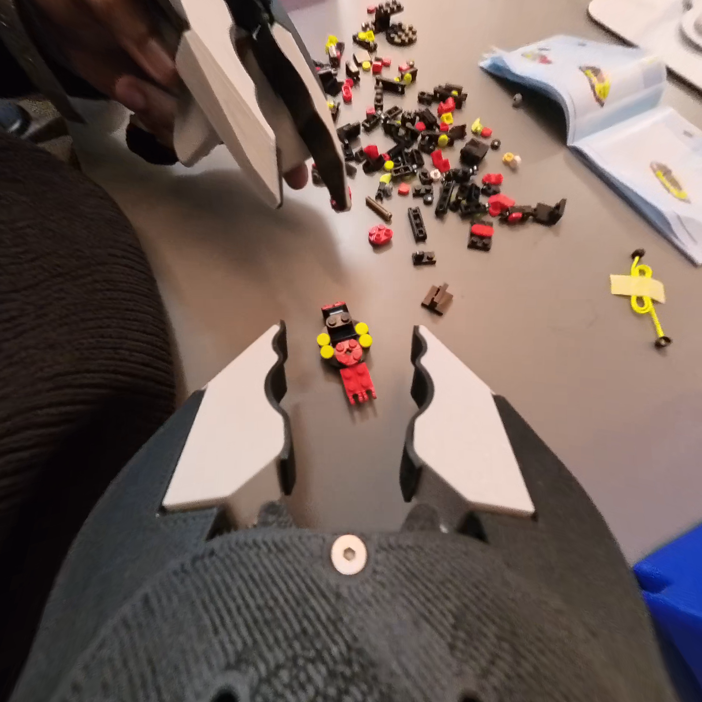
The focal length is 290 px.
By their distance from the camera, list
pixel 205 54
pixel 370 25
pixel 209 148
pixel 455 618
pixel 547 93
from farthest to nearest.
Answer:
pixel 370 25
pixel 547 93
pixel 209 148
pixel 205 54
pixel 455 618

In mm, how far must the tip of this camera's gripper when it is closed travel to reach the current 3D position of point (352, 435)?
66

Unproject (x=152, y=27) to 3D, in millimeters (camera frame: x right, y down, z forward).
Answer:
(-90, -147, 134)

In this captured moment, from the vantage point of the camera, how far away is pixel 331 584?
1.82 inches

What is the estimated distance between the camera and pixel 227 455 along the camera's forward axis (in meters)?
0.07

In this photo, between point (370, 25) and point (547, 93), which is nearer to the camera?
point (547, 93)

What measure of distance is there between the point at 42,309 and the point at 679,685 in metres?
0.32

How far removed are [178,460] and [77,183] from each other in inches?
7.85

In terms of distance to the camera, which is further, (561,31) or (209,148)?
(561,31)

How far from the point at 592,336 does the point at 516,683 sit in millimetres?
211

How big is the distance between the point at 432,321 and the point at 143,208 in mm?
234

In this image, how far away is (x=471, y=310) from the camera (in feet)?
0.65

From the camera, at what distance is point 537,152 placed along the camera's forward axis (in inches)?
9.70

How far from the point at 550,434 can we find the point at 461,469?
13.8 cm

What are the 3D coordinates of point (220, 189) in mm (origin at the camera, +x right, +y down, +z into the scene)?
(-103, -127, 233)

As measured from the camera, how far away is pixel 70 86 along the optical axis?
0.638 ft

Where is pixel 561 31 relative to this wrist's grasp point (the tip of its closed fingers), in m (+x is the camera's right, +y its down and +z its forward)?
(0.217, -0.315, 0.151)

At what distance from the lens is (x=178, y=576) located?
0.155ft

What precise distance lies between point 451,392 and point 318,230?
17.5cm

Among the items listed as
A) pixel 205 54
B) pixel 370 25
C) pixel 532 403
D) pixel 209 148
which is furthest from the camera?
pixel 370 25

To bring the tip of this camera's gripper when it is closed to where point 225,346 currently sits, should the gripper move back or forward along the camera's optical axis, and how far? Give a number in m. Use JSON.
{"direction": "forward", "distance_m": 0.036}

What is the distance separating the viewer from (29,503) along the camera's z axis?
110 millimetres

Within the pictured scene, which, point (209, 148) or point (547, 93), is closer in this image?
point (209, 148)

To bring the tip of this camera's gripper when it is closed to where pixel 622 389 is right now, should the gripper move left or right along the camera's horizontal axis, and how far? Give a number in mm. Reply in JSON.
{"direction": "right", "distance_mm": 165}

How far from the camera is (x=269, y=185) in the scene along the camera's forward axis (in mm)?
129

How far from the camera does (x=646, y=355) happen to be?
186 millimetres

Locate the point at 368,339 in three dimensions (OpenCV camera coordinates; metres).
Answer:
(0.010, -0.007, 0.176)
